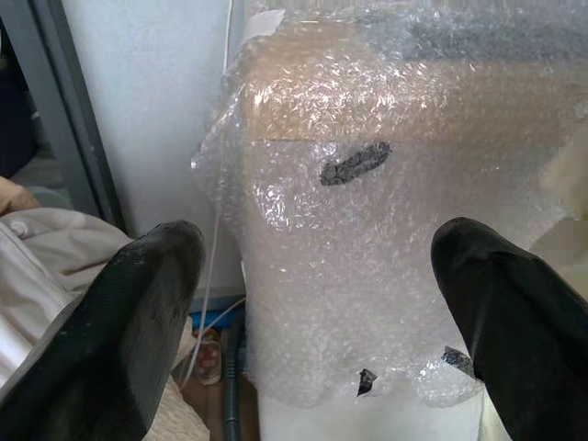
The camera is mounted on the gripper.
Seen from the camera, pixel (79, 176) lies at a depth of 75.6 cm.
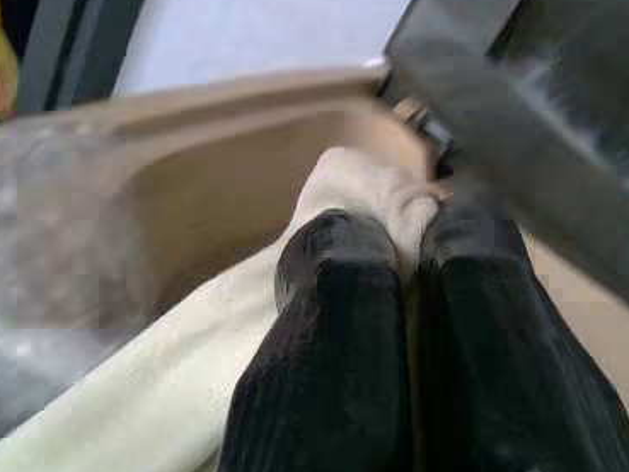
Seen from the camera, pixel (31, 447) lies at a depth of 8.7 cm.
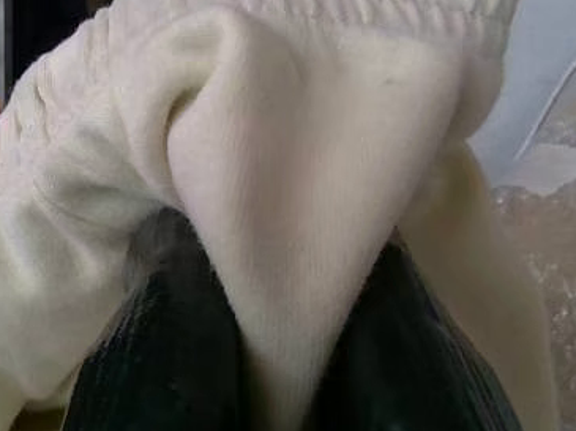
Seen from the camera, pixel (93, 67) lies at a depth of 9.0 cm.
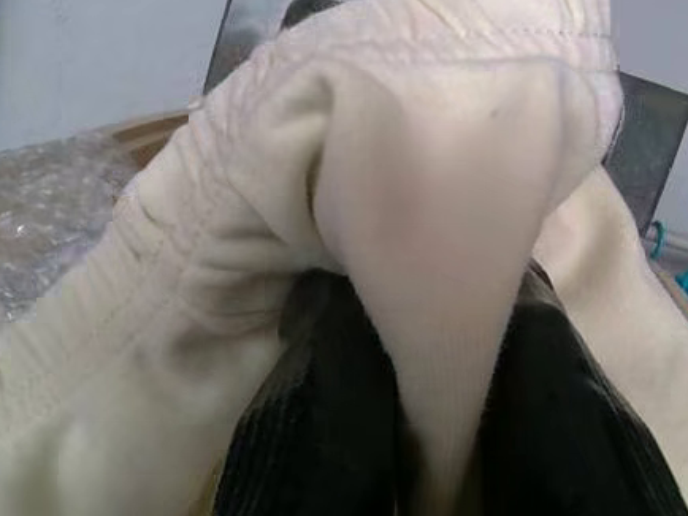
Seen from the camera, pixel (244, 246) lies at a depth of 8.5 cm.
